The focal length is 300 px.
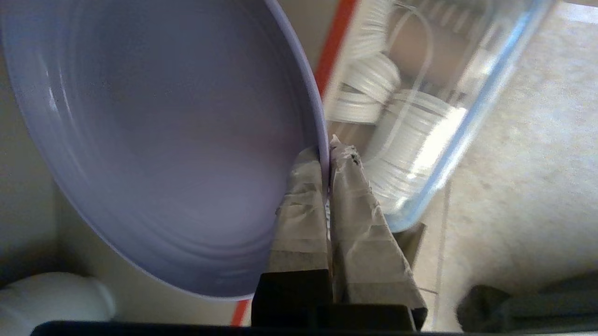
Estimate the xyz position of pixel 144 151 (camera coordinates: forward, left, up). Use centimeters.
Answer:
(18.2, 9.5, 1.2)

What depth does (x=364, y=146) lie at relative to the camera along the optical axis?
371 millimetres

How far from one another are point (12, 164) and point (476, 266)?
29.75 inches

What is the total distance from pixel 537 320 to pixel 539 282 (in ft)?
0.77

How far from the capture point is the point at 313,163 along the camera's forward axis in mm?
111

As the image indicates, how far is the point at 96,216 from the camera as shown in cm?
17.7

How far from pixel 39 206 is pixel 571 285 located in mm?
832

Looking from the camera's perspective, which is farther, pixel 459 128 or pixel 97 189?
pixel 459 128

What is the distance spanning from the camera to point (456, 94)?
0.974ft

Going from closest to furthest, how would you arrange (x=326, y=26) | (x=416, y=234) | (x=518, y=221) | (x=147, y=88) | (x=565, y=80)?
1. (x=326, y=26)
2. (x=147, y=88)
3. (x=565, y=80)
4. (x=518, y=221)
5. (x=416, y=234)

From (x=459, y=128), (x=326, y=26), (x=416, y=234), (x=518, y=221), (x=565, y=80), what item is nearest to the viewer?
(x=326, y=26)

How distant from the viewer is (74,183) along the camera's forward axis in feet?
0.58

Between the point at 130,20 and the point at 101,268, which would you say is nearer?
the point at 130,20

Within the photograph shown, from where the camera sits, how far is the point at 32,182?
30.4 centimetres

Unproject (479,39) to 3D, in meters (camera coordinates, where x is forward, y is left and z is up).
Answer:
(0.272, -0.164, 0.121)

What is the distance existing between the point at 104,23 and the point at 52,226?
29.9 centimetres

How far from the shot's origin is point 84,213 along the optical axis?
6.90 inches

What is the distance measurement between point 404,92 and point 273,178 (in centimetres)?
25.0

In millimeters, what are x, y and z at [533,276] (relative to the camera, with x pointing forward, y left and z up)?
(572, -450, -206)

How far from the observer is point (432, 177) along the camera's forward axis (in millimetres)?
326

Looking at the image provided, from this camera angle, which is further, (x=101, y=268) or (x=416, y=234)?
(x=416, y=234)

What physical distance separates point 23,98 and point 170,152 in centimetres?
7.9

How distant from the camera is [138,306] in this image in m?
0.32
